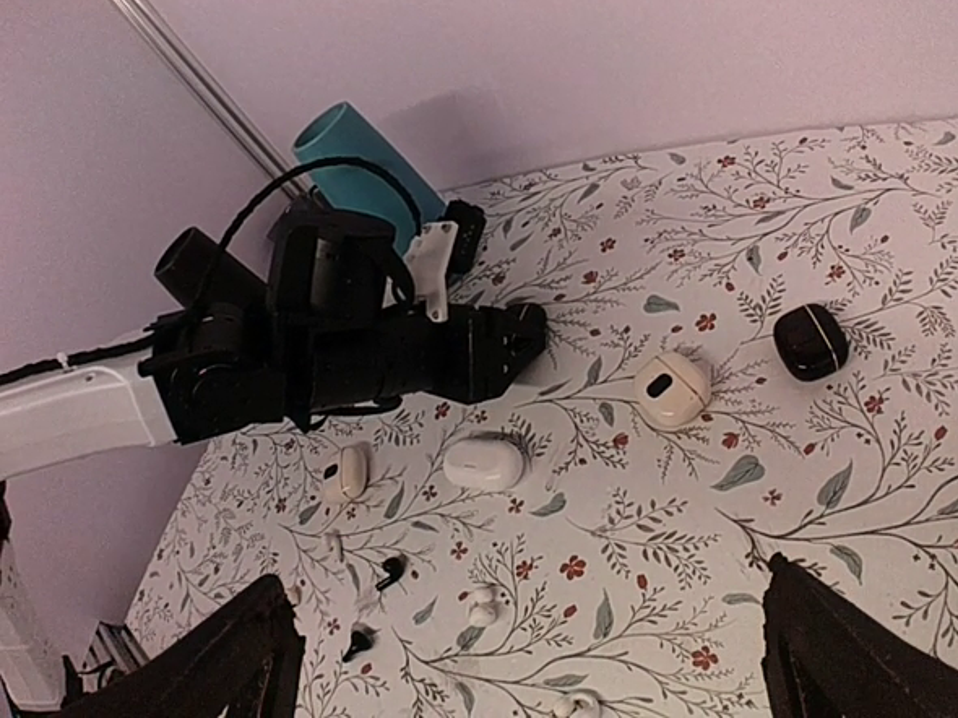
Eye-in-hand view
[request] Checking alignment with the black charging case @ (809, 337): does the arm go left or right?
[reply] right
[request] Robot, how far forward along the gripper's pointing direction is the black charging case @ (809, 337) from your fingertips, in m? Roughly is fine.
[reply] 0.22 m
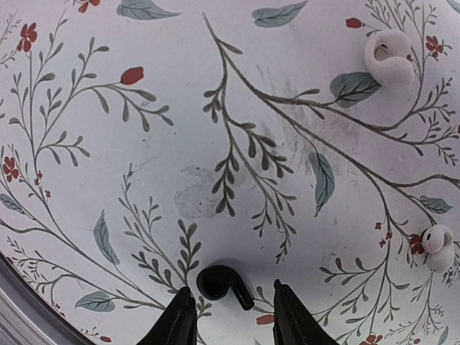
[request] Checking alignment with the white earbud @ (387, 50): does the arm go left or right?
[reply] right
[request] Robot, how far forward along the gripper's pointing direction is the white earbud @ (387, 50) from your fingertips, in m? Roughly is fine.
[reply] 0.04 m
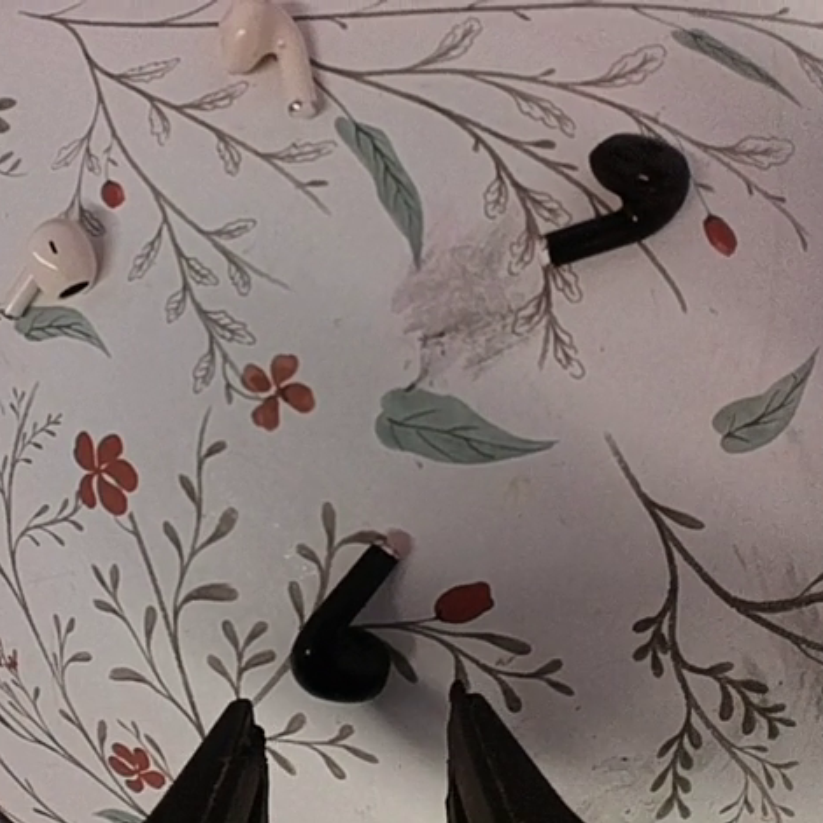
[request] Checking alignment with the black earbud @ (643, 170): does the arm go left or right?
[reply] right
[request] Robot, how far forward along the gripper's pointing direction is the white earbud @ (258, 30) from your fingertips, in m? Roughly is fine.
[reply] 0.06 m
